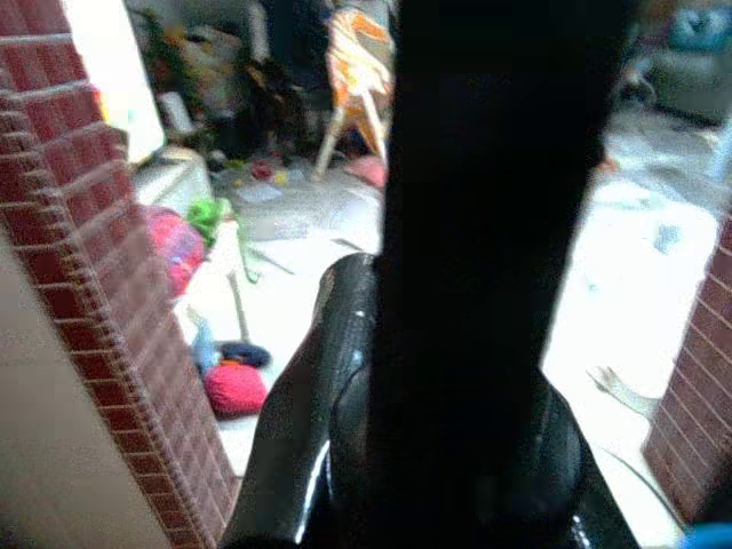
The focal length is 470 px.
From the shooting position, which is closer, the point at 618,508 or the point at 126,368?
the point at 618,508

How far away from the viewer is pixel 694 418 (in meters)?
0.80

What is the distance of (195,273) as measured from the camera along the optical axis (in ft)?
3.14

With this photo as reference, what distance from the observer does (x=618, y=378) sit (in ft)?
3.56

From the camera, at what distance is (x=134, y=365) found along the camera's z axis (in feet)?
2.05

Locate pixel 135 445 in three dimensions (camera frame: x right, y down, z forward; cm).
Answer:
(-34.4, 25.7, 68.1)

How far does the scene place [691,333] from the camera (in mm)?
791

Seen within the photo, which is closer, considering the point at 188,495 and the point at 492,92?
the point at 492,92

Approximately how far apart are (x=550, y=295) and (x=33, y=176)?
56.6cm

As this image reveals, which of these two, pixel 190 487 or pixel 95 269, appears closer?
pixel 95 269

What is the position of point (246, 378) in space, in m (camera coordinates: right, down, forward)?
(-0.311, 0.270, 1.175)

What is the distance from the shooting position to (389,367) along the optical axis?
5.9 centimetres

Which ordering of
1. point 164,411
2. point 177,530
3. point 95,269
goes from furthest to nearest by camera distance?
point 177,530 → point 164,411 → point 95,269

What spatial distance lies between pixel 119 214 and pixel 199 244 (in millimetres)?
396

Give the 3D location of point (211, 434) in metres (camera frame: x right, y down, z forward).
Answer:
(-0.297, 0.306, 0.870)

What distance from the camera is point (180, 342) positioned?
771mm

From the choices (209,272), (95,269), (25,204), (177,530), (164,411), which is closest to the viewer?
(25,204)

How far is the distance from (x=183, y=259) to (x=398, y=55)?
0.96 metres

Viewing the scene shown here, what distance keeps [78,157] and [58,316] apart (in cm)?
19.3

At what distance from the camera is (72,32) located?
55.1cm

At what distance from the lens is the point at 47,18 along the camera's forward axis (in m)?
0.51

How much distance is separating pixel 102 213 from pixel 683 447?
101.0cm

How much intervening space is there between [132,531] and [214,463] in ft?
0.56
